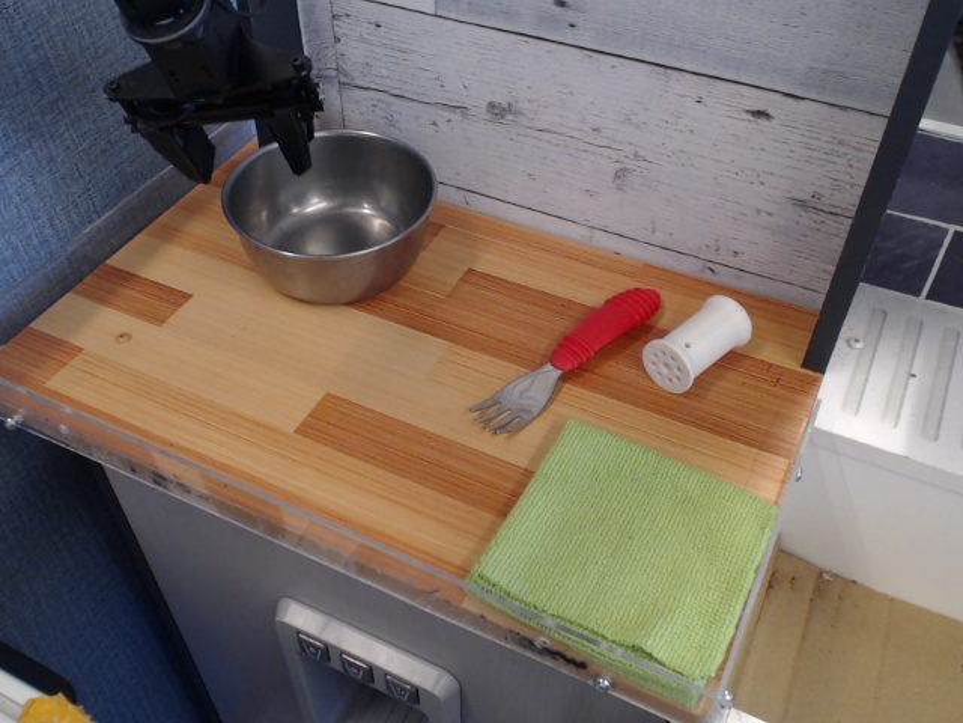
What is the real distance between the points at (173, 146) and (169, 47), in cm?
7.8
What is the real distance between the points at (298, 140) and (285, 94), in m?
0.026
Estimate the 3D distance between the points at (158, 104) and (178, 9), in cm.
7.4
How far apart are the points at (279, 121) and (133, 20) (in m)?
0.081
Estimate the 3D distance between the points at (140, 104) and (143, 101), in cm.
1.1
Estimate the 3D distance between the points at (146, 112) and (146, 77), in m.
0.017
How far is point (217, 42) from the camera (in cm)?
41.8
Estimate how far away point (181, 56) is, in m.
0.410
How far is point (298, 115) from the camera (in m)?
0.451
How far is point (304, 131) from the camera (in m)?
0.460
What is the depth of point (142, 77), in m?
0.444
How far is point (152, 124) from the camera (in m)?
0.451
